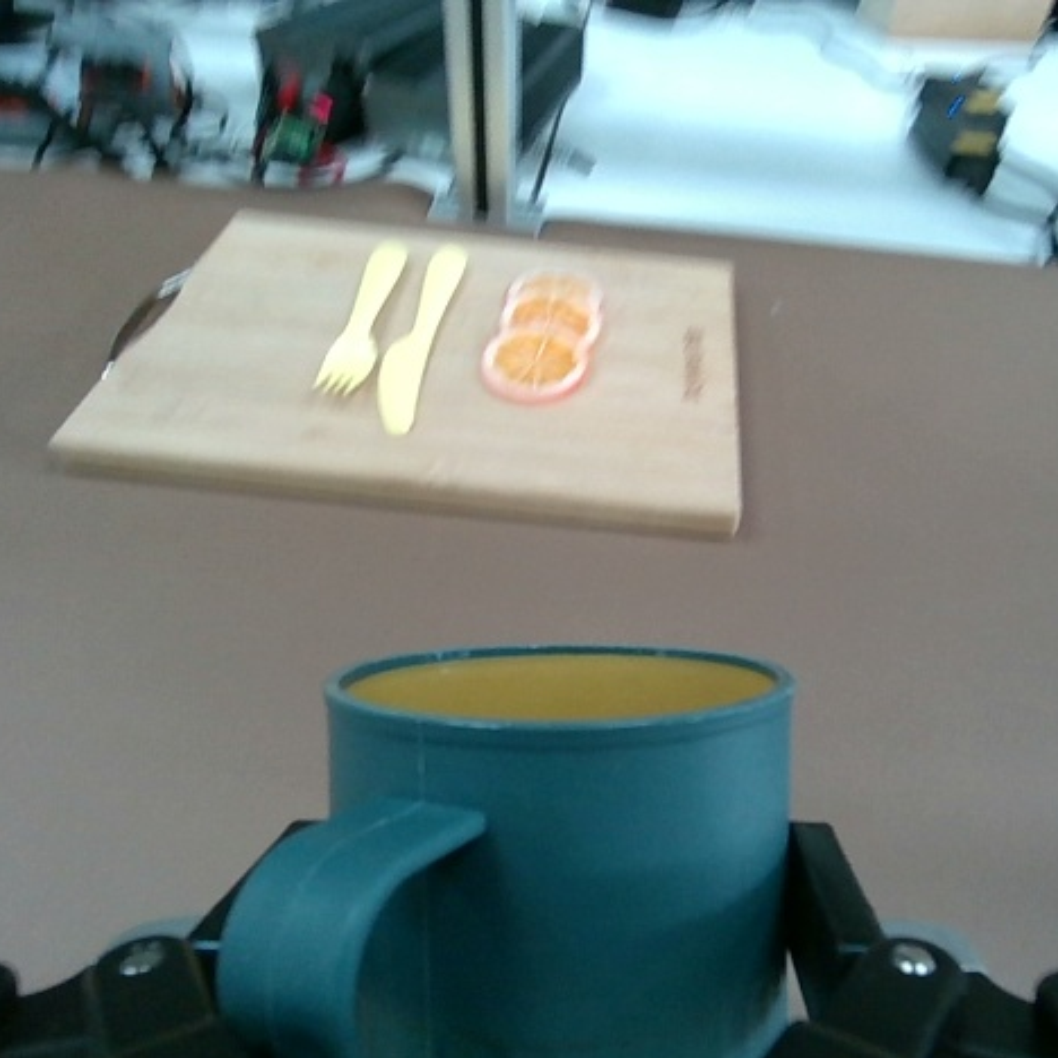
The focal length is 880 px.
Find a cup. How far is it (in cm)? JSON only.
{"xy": [534, 891], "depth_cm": 10.8}
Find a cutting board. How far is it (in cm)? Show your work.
Position in the image: (209, 401)
Opposite edges: (138, 339), (736, 400)
Apparent size = √((736 - 138)² + (400 - 339)²) = 601 px
Real size ≈ 32.4 cm
Distance = focal length · real size / apparent size = 880 · 32.4 / 601 = 47.4 cm
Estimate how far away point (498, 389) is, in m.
0.456
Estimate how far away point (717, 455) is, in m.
0.438
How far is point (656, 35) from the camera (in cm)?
101.0
